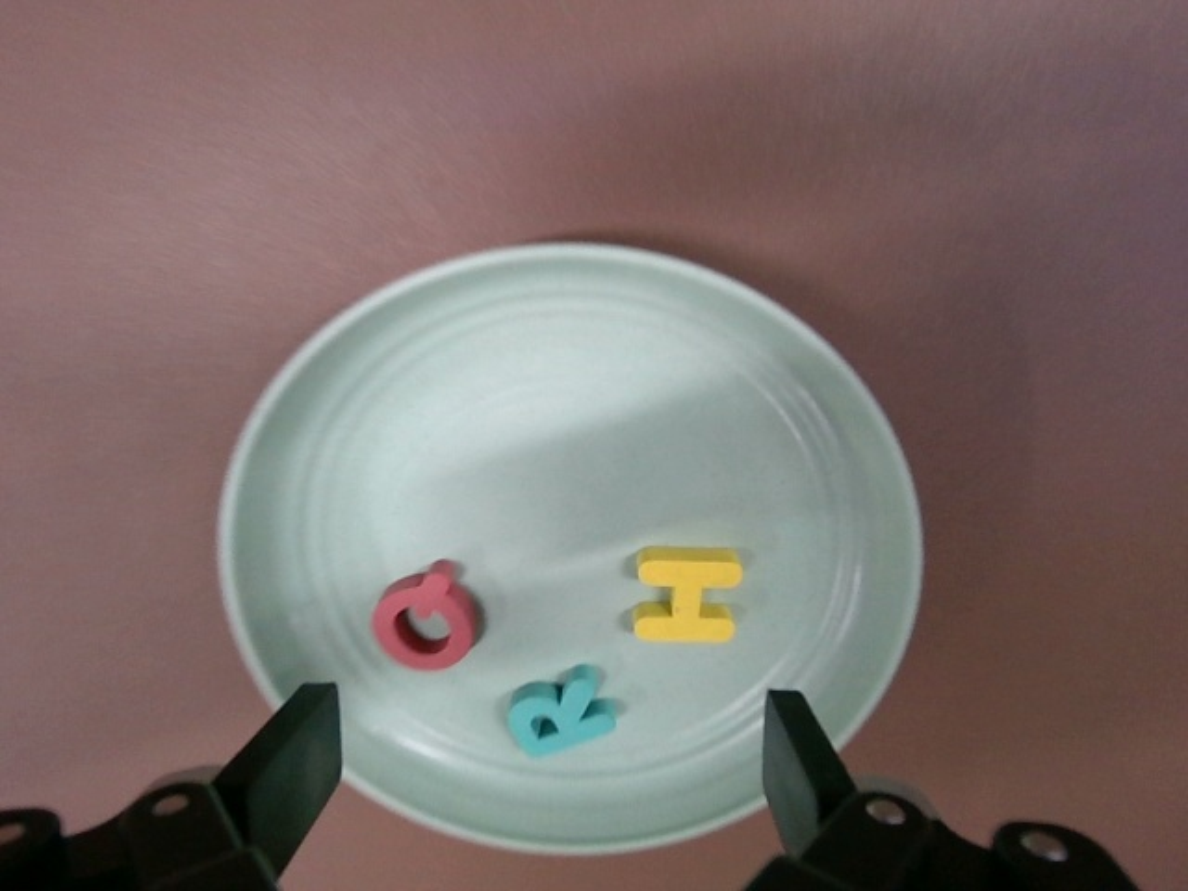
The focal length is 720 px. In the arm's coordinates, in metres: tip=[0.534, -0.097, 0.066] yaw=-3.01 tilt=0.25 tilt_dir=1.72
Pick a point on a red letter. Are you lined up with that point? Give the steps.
Red letter: at (429, 619)
Where the gripper would land: (566, 574)
Offset right in the picture ≈ -0.046 m
Offset up in the picture ≈ -0.016 m
Picture right, in the arm's axes = (cos(yaw), sin(yaw)) = (cos(-3.01), sin(-3.01)) = (-0.991, -0.131)
Picture up, in the arm's axes = (-sin(yaw), cos(yaw)) = (0.131, -0.991)
Move = offset right × picture right + offset up × picture up = -0.046 × (-0.991, -0.131) + (-0.016) × (0.131, -0.991) = (0.043, 0.022) m
Goal = tip + move = (0.534, -0.097) + (0.043, 0.022) = (0.577, -0.075) m
Length of the move = √(0.043² + 0.022²) = 0.048 m
Lined up (within 0.02 m)? 0.048 ≥ 0.02, so no
